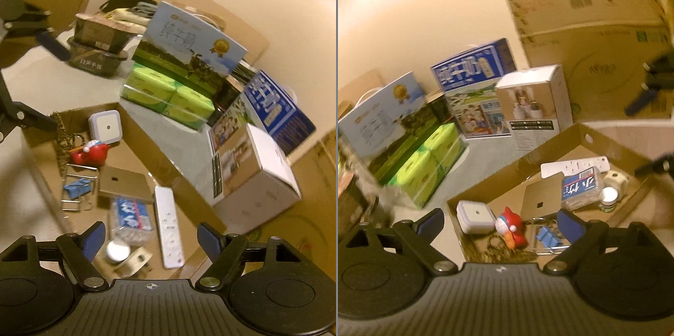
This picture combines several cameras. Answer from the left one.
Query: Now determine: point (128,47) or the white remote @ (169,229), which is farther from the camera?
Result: point (128,47)
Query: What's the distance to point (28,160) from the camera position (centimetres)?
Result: 24.7 cm
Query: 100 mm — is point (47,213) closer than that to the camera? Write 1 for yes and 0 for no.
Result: 0
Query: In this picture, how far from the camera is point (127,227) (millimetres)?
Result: 239 mm
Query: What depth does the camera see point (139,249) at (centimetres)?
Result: 24.2 cm
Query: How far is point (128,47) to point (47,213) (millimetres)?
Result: 582 mm
